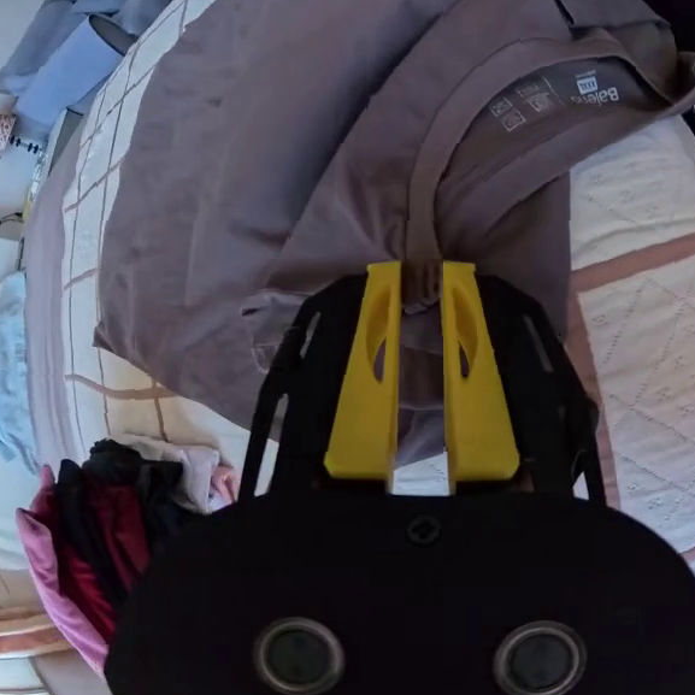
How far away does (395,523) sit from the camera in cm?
5.5

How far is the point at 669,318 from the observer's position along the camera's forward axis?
12.7cm

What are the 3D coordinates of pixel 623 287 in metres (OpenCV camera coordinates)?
(0.144, -0.025, 0.138)

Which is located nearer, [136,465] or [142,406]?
[136,465]

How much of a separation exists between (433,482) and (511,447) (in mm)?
157

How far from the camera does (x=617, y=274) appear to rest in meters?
0.139

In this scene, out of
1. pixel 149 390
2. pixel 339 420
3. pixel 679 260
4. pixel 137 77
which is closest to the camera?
pixel 339 420

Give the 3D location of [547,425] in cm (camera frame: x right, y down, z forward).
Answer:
(4.3, 2.0, 6.7)

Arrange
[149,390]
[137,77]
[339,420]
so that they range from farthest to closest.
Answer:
1. [137,77]
2. [149,390]
3. [339,420]

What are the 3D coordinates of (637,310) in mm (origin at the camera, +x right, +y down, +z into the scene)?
(151, -12, 135)

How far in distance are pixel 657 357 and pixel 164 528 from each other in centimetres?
37.8

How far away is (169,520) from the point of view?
26.7 cm

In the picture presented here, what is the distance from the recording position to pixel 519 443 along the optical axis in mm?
67

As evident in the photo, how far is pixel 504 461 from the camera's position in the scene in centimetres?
6.5

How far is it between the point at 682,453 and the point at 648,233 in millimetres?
129

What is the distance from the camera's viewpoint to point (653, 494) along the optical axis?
0.440 feet

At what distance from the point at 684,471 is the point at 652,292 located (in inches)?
4.27

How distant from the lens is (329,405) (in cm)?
8.1

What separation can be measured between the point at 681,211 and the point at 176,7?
957 mm

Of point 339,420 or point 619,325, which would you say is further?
point 619,325

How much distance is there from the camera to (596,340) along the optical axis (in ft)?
0.481
